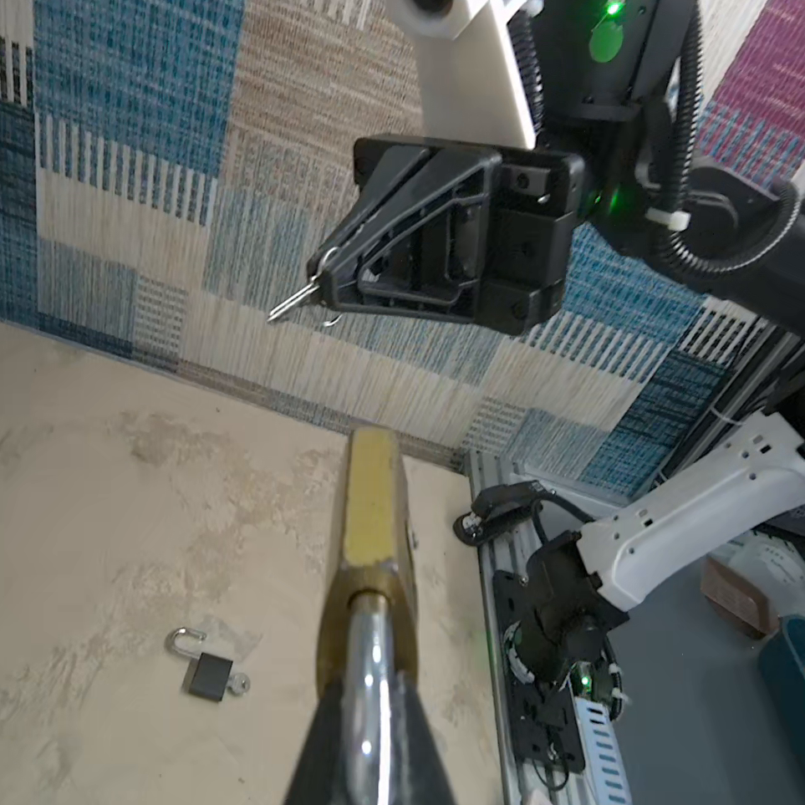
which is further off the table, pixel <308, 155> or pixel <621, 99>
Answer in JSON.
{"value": "pixel <621, 99>"}

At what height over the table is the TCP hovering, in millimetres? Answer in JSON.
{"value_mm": 391}

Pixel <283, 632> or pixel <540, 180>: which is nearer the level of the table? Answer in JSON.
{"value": "pixel <283, 632>"}

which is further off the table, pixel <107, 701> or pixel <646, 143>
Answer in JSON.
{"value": "pixel <646, 143>"}

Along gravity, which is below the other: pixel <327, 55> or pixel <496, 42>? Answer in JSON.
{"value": "pixel <327, 55>"}

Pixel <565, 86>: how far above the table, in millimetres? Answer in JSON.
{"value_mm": 470}

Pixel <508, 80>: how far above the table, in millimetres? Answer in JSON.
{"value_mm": 467}

